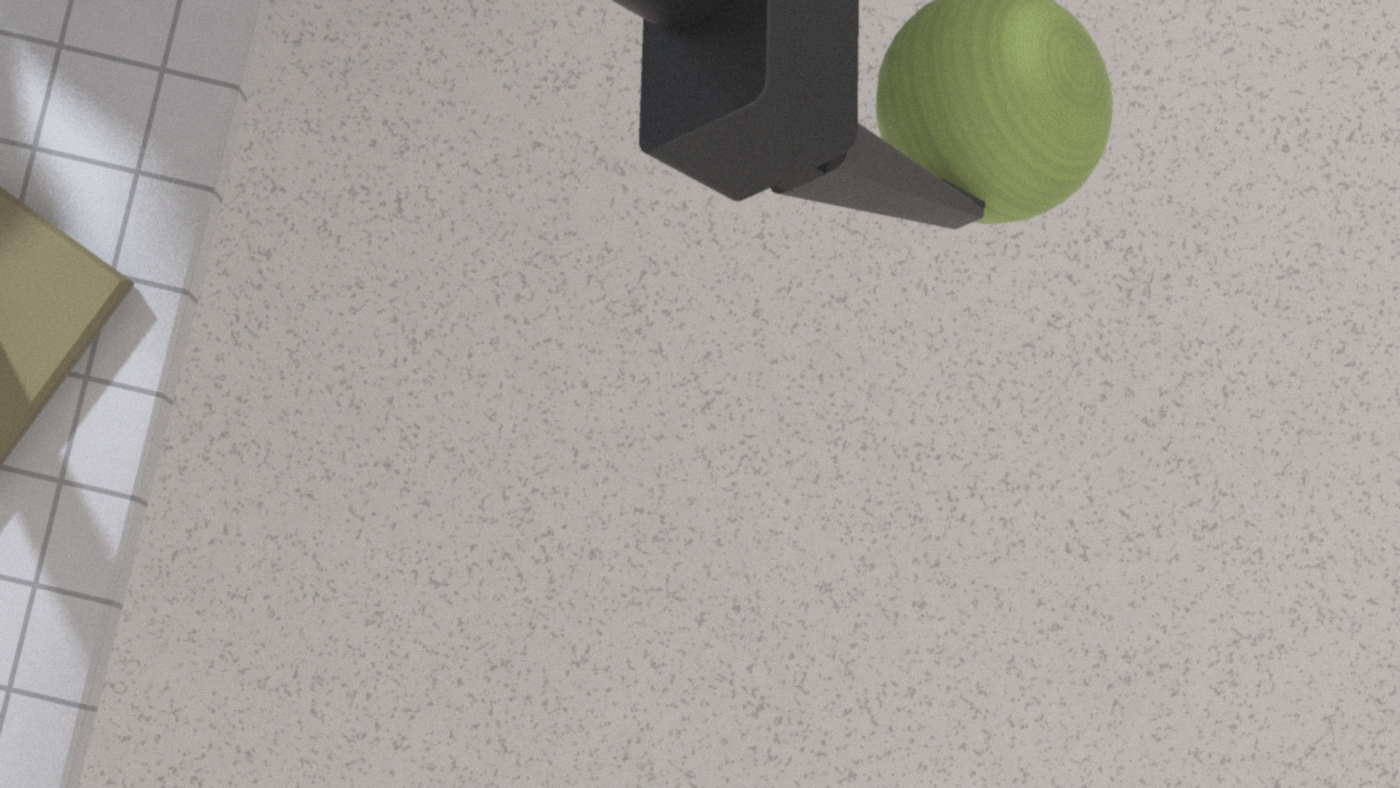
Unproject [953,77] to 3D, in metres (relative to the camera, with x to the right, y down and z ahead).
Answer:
(0.071, -0.088, 1.307)

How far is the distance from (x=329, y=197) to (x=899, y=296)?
0.268m

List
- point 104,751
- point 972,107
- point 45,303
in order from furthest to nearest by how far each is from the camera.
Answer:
point 104,751 > point 45,303 > point 972,107

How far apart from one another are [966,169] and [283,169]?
2.980 ft

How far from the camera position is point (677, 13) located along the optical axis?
125.3 cm

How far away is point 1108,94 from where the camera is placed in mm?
1330

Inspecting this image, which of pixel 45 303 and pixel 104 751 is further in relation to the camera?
pixel 104 751

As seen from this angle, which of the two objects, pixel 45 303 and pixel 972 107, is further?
pixel 45 303

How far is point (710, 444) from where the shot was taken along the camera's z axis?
2.167 metres

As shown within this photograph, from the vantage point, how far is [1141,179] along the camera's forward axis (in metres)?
2.179

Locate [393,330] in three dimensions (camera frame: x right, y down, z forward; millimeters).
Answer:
(-142, -29, 2172)

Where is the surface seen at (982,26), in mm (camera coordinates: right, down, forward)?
(79, -103, 1311)

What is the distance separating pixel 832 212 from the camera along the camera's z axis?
7.143ft

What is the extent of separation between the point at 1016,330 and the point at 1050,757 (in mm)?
198

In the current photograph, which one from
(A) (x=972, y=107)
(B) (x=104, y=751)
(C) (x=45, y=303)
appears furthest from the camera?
(B) (x=104, y=751)

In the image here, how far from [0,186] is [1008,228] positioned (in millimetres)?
823

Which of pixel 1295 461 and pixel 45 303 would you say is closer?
pixel 45 303

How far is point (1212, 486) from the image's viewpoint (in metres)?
2.166

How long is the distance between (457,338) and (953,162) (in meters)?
0.879

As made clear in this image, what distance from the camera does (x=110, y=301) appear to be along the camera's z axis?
4.650ft

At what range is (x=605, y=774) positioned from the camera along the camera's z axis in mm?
2153

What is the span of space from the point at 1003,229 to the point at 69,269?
0.829 metres

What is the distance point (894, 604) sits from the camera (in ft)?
7.088
